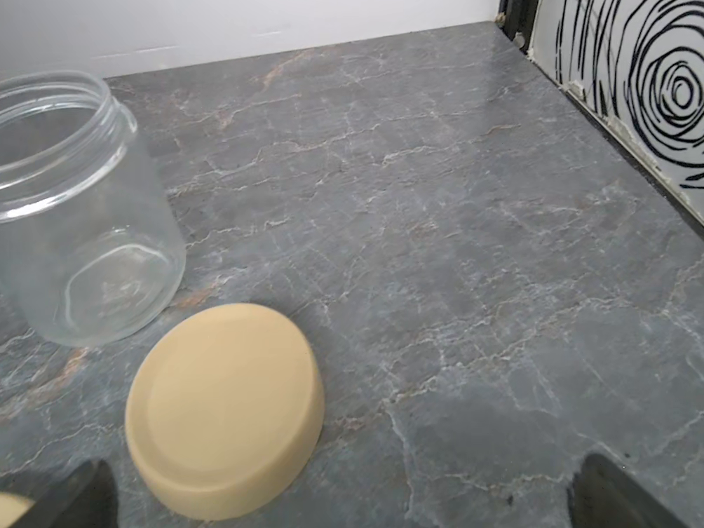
What's the spacing between the jaw tips and the round tan lid @ x=226, y=393? Reply in plain English. Distance is 11.9 centimeters.
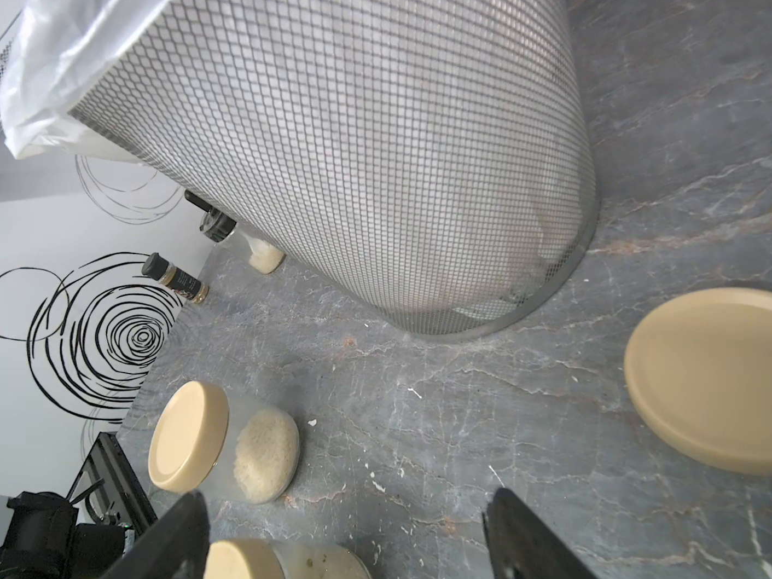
What's the spacing between the jaw tips and the tan lid @ x=747, y=374? Reply in plain English. Distance is 20.4 centimeters.
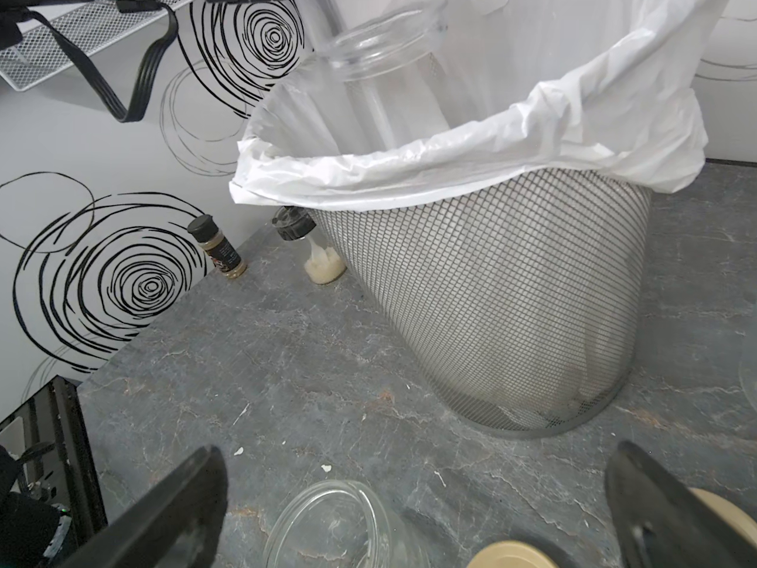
What's the spacing between the jaw tips and the round tan lid @ x=508, y=566? Reply in plain English. Distance is 24.1 centimeters.
